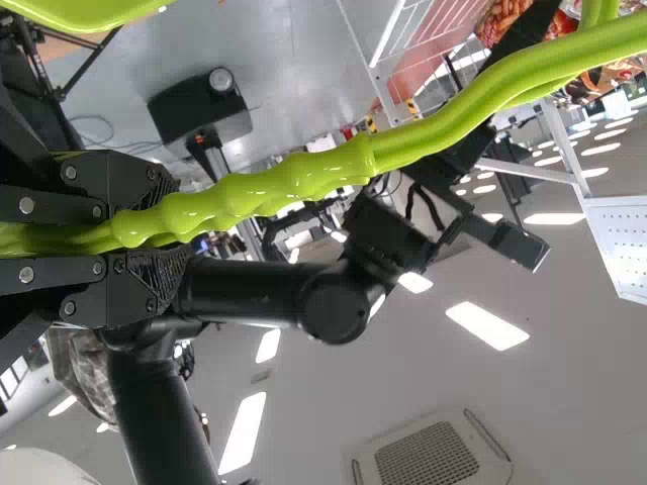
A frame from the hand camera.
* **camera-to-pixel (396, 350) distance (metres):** 3.48
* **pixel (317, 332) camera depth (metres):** 0.38
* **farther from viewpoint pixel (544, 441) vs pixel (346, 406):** pixel (346, 406)
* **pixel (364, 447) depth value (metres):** 2.56
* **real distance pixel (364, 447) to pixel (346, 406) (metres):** 0.50
